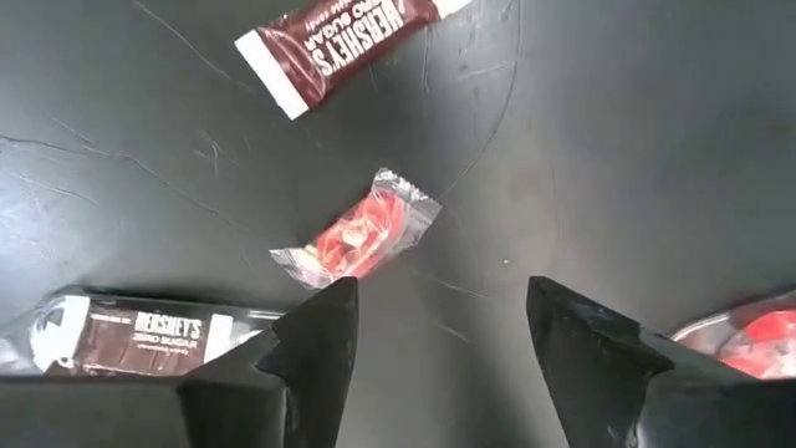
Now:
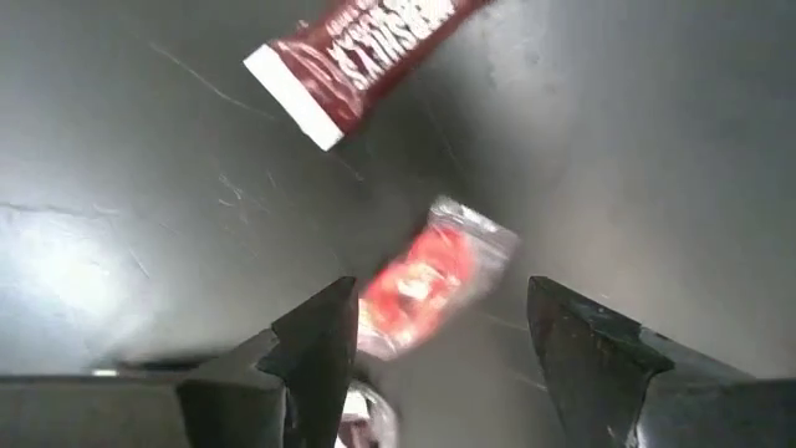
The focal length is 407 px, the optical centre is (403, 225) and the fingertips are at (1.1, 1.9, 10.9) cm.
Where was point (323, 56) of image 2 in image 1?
[300, 46]
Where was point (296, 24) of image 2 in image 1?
[279, 16]
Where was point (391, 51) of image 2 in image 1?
[353, 48]
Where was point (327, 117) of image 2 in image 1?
[297, 93]
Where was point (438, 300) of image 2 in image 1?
[373, 250]
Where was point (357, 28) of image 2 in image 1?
[328, 27]
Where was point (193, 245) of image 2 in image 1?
[168, 189]
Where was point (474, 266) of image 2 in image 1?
[403, 225]
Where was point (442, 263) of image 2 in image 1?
[378, 219]
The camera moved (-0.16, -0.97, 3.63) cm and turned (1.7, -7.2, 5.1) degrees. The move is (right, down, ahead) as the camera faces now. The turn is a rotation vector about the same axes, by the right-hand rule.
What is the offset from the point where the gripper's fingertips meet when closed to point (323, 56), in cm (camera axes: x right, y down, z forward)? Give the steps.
In image 1: (300, 46)
Lens distortion: small, but the parallax is too slight for a reliable depth
Depth by eye ≈ 11.5 cm
Right of the camera = (x - centre x) · depth / focal length = (323 - 403) · 11.5 / 407 = -2.3 cm
Down from the camera = (y - centre y) · depth / focal length = (56 - 225) · 11.5 / 407 = -4.8 cm
Offset = (right, down, depth) - fingertips = (-2.3, -4.8, 11.5) - (1.1, 1.9, 10.9) = (-3.4, -6.7, 0.6) cm
Between the fingers? no
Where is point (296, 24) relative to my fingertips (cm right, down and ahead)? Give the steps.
In image 1: (279, 16)
Lens distortion: small
Without the rotation = (279, 16) rotated by (-1.7, 7.2, -5.1) degrees = (318, 46)
Shift in x = 318 - 296 = 22 px
Pixels from centre = 318 - 403 = -85 px
Depth = (focal length · move right - pixels from centre · move ahead) / shift = (407 · (-0.16) - (-85) · 3.63) / 22 = (-65.12 - (-308.55)) / 22 = 243.43 / 22 = 11.1 cm
Right of the camera = (x - centre x) · depth / focal length = (296 - 403) · 11.1 / 407 = -2.9 cm
Down from the camera = (y - centre y) · depth / focal length = (24 - 225) · 11.1 / 407 = -5.5 cm
Offset = (right, down, depth) - fingertips = (-2.9, -5.5, 11.1) - (1.1, 1.9, 10.9) = (-4.0, -7.4, 0.2) cm
Between the fingers? no
